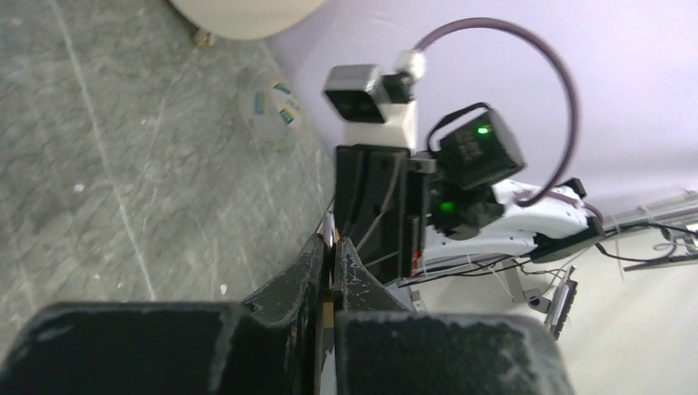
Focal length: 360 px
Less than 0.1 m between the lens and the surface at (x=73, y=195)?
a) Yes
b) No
b
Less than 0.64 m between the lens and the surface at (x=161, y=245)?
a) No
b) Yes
b
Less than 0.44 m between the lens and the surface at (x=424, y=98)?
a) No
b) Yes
a
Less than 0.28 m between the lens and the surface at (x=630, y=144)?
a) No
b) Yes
a
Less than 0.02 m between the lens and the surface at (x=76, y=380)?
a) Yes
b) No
b
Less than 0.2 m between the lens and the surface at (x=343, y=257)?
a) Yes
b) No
a
